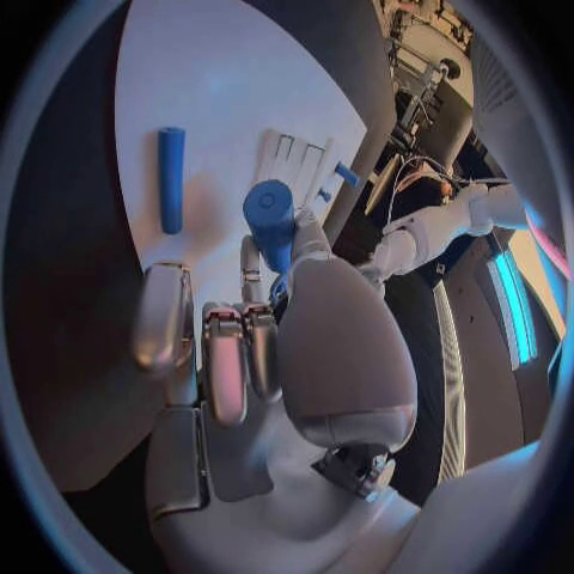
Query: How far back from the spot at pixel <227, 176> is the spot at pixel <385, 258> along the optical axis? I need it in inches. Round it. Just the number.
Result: 9
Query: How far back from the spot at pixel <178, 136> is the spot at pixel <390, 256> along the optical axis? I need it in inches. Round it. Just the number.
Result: 11
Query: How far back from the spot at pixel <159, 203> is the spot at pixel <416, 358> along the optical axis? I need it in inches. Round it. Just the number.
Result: 44
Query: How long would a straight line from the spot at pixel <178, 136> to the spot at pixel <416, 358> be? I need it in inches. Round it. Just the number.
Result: 74
